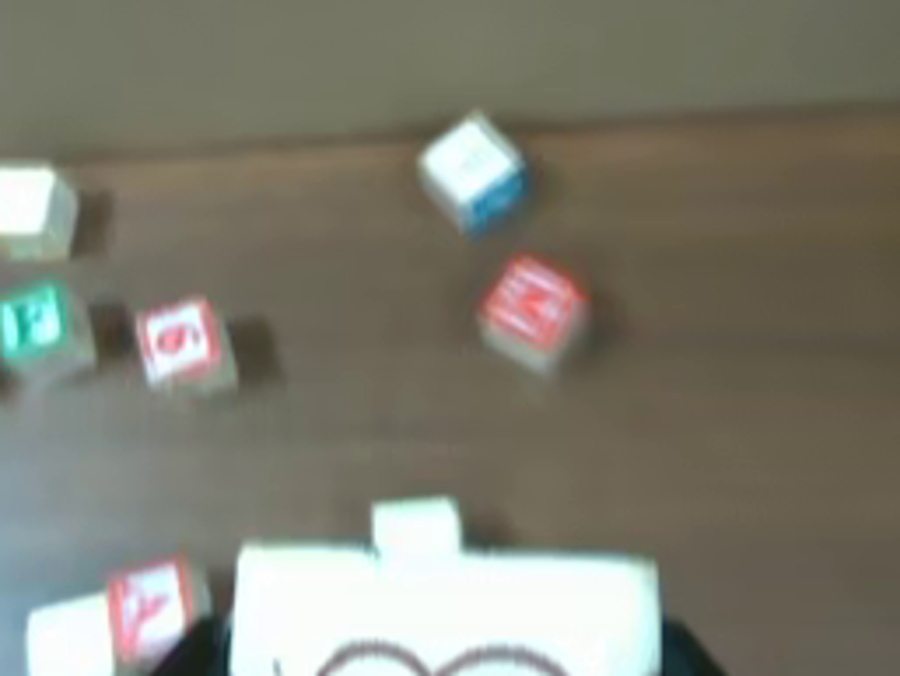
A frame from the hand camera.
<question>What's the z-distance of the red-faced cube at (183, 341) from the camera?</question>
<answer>Approximately 45.2 centimetres.</answer>
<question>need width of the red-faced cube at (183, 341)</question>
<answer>3.5 centimetres, roughly.</answer>
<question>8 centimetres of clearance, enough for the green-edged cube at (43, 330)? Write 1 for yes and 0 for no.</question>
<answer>1</answer>
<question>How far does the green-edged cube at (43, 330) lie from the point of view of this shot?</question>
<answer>About 46.0 centimetres.</answer>
